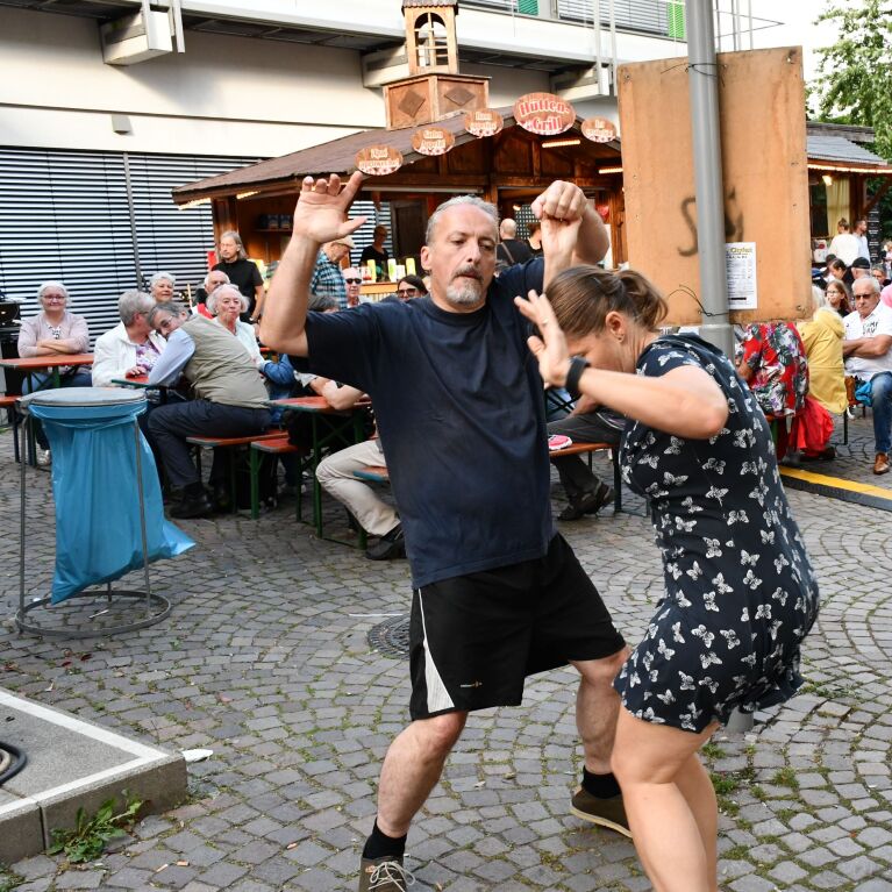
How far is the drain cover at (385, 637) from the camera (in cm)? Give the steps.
Endpoints: (401, 614), (401, 659)
True size ≈ 21.1 cm
Size in pixels = 659 - 614 = 45 px
Focal length ≈ 1240 px
Depth = focal length · true size / size in pixels = 1240 · 21.1 / 45 = 581.4 cm
